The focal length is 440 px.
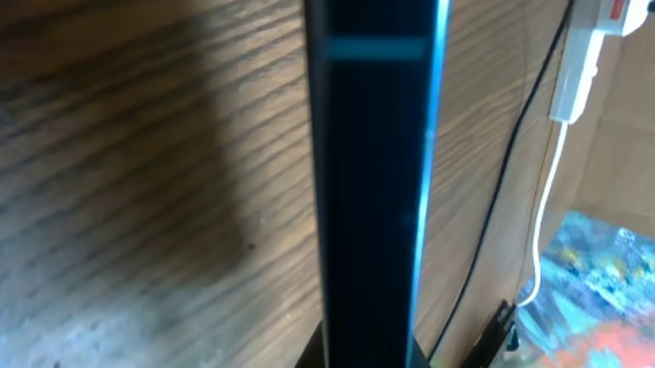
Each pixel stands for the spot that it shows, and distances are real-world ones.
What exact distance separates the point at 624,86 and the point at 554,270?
486 millimetres

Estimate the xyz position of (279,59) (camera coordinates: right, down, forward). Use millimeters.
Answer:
(-15, -40, 144)

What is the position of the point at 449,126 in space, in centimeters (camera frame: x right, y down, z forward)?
(7.4, -3.5, 25.9)

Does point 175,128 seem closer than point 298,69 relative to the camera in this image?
Yes

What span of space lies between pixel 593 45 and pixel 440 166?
0.263 meters

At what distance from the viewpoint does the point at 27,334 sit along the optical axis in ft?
0.371

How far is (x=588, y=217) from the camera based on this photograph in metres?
0.885

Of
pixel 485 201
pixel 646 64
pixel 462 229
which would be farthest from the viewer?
pixel 646 64

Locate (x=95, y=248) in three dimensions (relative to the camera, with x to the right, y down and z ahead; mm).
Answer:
(-60, 17, 119)

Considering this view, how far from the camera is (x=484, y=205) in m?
0.365

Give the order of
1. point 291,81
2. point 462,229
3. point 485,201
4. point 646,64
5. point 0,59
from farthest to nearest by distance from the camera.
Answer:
point 646,64 → point 485,201 → point 462,229 → point 291,81 → point 0,59

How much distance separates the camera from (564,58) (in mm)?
415

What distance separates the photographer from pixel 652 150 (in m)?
0.736

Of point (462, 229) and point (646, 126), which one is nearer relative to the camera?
point (462, 229)

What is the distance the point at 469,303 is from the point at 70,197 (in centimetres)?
40.6

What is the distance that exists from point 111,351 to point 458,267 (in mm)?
295

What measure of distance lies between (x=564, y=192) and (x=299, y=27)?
27.43 inches

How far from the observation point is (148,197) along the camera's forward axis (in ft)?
0.411

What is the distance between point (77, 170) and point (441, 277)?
28.6cm

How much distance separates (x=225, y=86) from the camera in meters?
0.132

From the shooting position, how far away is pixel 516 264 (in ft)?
1.844

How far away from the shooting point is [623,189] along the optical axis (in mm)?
800

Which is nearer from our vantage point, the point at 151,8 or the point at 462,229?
the point at 151,8
